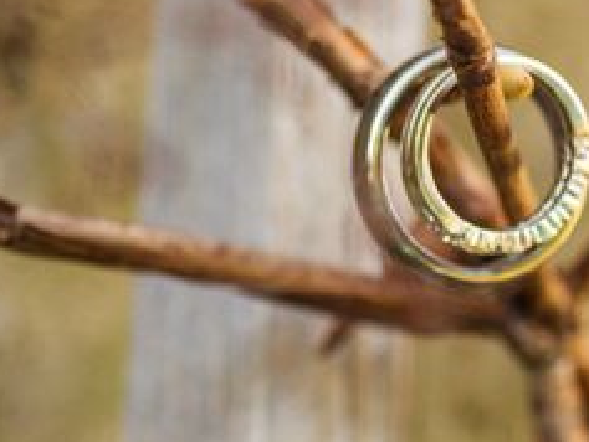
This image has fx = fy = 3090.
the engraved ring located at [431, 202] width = 0.021 m.
